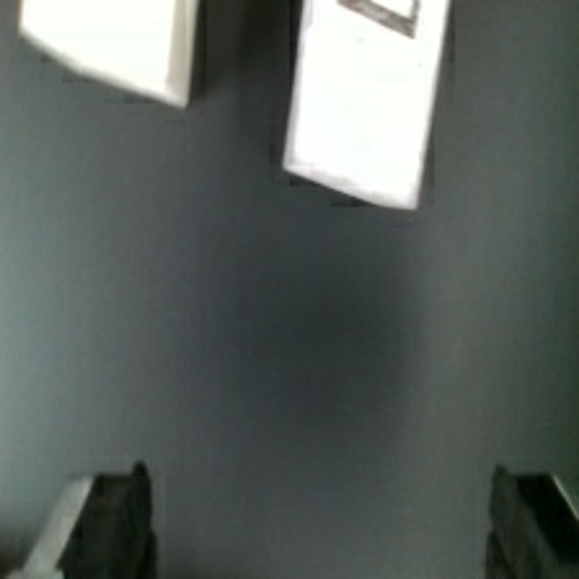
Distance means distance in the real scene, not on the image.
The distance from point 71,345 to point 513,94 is 140 millimeters.
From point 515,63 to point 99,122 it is 124 millimeters.
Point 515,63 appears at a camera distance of 126 millimeters.
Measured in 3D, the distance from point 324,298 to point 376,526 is 46 millimeters.
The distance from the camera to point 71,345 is 120 millimeters.
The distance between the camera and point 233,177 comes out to 121 millimeters.
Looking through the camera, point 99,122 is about 116 millimeters away.
